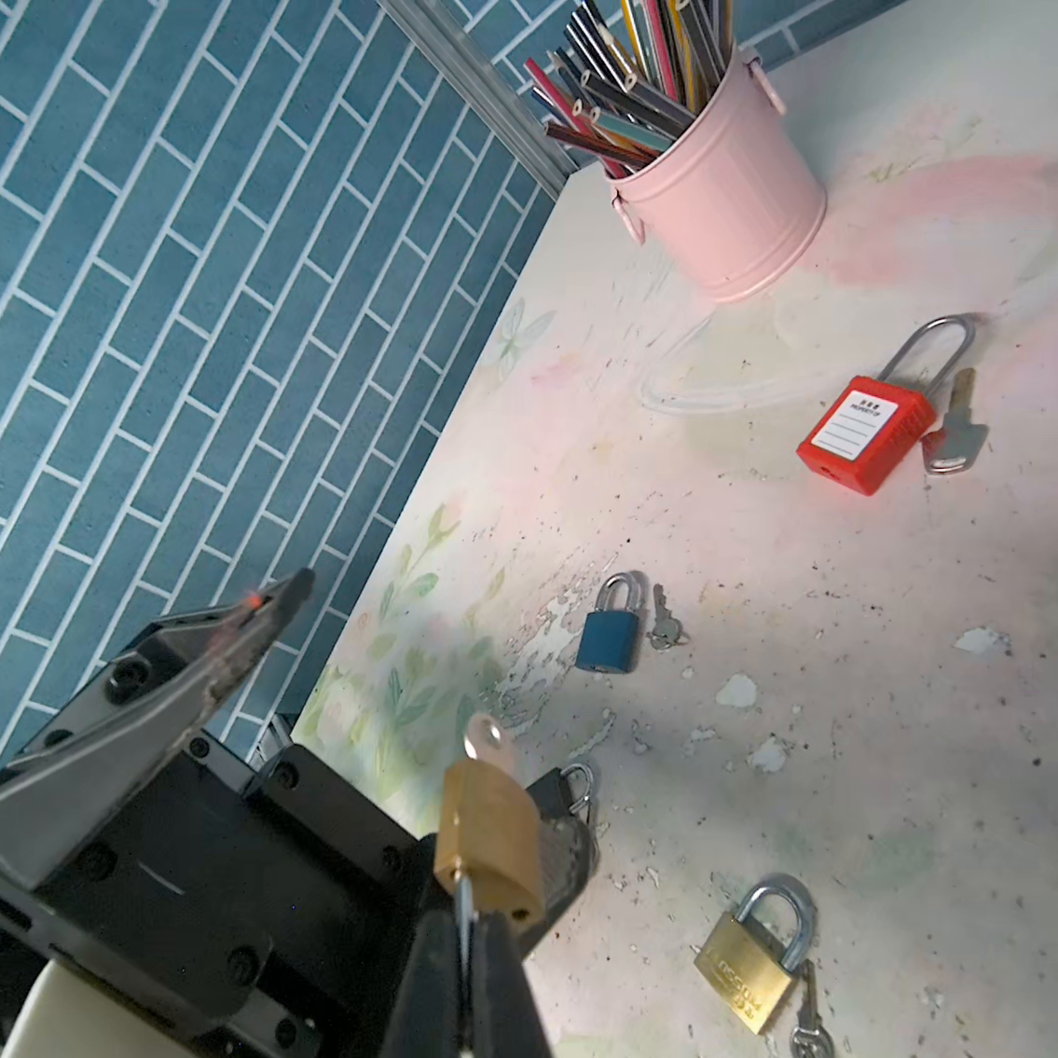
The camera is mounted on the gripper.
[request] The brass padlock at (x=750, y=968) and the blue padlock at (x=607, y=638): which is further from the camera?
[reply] the blue padlock
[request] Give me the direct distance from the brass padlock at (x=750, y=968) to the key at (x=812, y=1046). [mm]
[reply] 30 mm
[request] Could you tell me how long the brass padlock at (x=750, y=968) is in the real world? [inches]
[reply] 2.2 in
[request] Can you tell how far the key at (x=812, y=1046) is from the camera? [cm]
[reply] 24.3 cm
